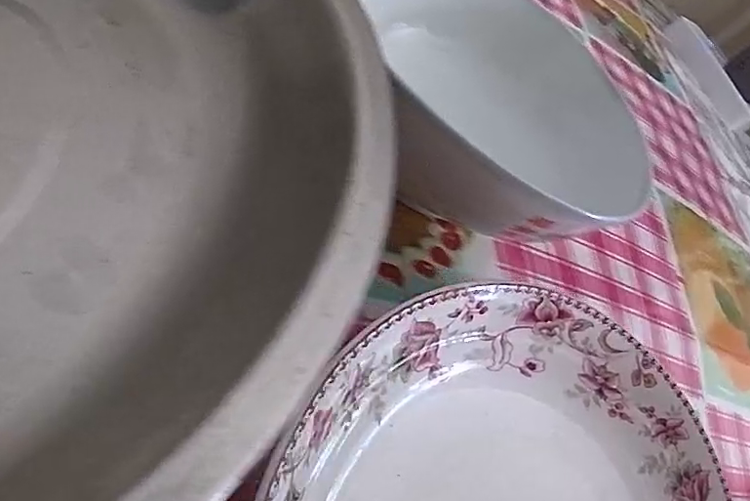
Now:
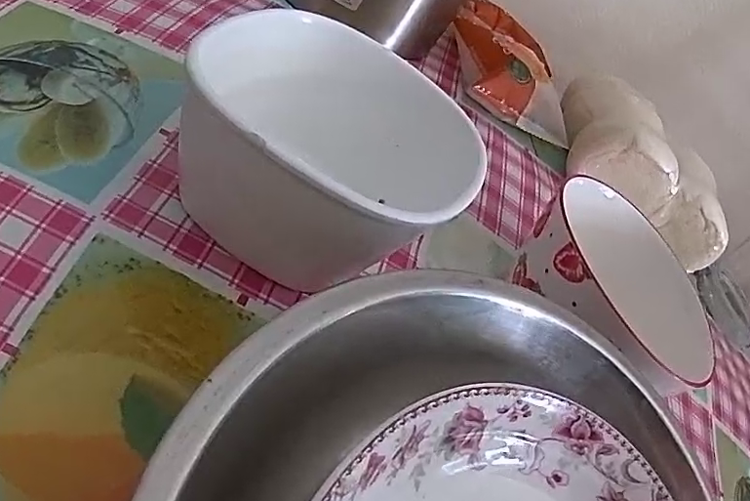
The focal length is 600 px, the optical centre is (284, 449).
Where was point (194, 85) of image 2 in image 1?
out of view
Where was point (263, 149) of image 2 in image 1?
out of view
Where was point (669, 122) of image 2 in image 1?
out of view
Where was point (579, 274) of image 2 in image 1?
out of view
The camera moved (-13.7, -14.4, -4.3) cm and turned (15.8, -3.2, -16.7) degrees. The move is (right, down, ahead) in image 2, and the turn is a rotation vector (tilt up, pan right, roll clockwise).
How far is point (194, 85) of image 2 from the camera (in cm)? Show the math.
Same point in image 1: out of view, so can't triangulate
Depth by eye ≈ 15.6 cm
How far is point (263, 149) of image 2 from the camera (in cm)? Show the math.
Same point in image 1: out of view, so can't triangulate
Depth by eye ≈ 15.6 cm
